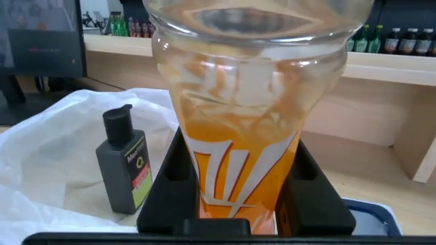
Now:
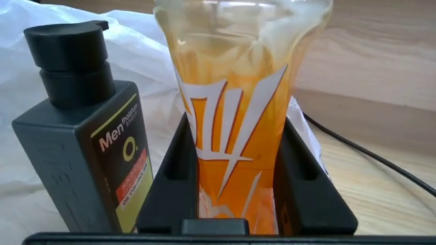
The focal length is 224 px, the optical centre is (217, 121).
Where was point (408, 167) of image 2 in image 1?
hidden
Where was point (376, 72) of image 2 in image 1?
[310, 124]
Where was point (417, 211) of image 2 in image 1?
hidden
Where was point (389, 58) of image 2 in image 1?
[315, 115]
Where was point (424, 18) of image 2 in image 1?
[329, 92]
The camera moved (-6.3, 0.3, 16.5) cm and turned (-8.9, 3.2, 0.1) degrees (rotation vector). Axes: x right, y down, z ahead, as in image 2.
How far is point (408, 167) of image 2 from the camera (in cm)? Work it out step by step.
In image 1: hidden, so can't triangulate
Depth by eye ≈ 20.2 cm
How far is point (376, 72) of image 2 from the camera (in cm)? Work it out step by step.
In image 1: (310, 124)
Lens distortion: small
Without the rotation = (310, 124) rotated by (8.9, -3.2, -0.1) degrees = (296, 89)
Parallax in x = 296 - 376 = -80 px
Pixels from centre = 296 - 217 = 79 px
Depth = (focal length × move right - pixels from centre × move ahead) / parallax = (224 × (-6.3) - 79 × 16.5) / (-80) = (-1411.2 - 1303.5) / (-80) = -2714.7 / (-80) = 33.9 cm
